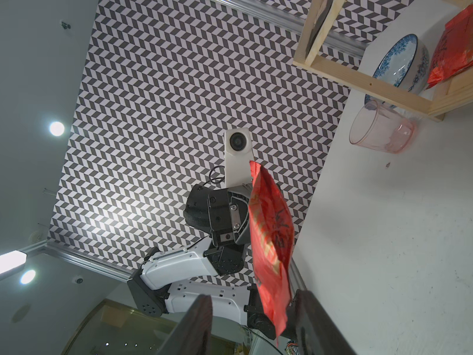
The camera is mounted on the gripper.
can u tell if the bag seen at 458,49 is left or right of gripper From what I can see, right.
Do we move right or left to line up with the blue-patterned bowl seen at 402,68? Right!
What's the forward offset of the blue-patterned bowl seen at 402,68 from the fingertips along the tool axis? That'd be 31.4 cm.
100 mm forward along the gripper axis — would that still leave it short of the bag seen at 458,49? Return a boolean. True
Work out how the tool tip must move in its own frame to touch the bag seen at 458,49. You'd move 26.5 cm right, 11.9 cm up and 22.4 cm forward.
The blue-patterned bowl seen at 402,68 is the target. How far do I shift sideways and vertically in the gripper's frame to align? You'd move 26.8 cm right and 10.3 cm up.
